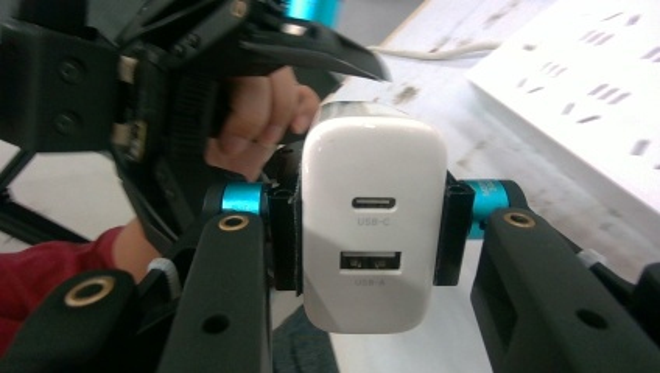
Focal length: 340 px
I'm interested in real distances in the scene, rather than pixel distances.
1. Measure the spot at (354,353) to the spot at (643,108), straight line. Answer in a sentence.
Taking depth into account, the spot at (354,353) and the spot at (643,108) are 187 millimetres apart.
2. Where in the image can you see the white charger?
(374,226)
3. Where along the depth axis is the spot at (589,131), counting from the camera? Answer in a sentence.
The camera sees the spot at (589,131) at a depth of 152 millimetres.
